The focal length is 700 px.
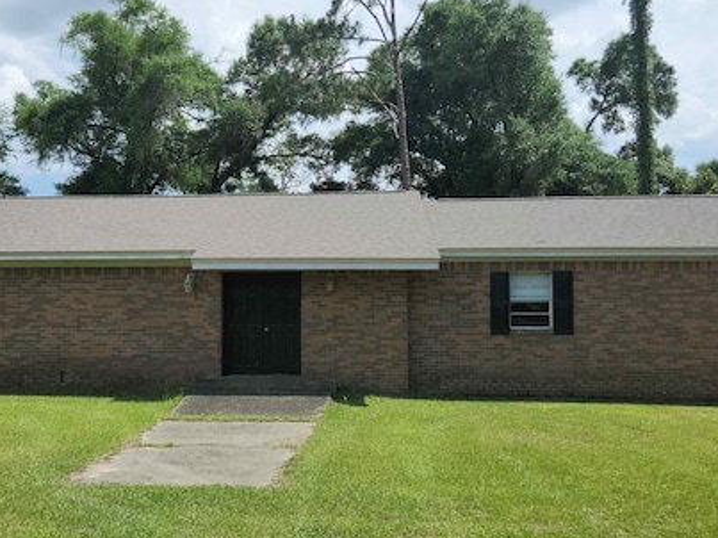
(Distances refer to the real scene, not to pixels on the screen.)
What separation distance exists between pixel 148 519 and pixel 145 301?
7668 mm

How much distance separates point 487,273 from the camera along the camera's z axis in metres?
13.3

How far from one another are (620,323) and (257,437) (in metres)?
7.47

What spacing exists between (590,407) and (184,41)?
1125 inches

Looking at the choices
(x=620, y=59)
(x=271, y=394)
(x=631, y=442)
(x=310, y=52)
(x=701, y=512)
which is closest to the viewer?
(x=701, y=512)

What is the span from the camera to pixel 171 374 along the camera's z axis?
1265cm

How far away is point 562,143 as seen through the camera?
30.6 meters

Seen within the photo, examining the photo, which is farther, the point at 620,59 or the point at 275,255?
the point at 620,59

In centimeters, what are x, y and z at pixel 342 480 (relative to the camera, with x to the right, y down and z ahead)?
(-17, 209, 692)

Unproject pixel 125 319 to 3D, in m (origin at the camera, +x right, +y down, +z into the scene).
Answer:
(-4.37, 0.95, 12.73)

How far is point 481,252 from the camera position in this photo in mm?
13055

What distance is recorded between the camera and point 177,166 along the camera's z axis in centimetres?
3272

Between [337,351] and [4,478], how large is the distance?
695 cm

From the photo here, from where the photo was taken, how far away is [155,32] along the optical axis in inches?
1308

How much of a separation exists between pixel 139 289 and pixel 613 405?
868cm

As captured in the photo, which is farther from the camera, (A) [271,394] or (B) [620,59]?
(B) [620,59]

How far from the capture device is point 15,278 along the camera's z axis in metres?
12.8

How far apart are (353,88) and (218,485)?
2698 centimetres

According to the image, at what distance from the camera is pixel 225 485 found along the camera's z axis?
21.9 feet

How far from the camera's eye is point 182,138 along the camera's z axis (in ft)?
109

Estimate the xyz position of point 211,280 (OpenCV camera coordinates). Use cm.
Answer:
(-274, 21, 1274)

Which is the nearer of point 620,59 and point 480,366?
point 480,366

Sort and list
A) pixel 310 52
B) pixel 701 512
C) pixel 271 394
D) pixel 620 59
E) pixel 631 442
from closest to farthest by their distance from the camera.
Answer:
pixel 701 512, pixel 631 442, pixel 271 394, pixel 310 52, pixel 620 59
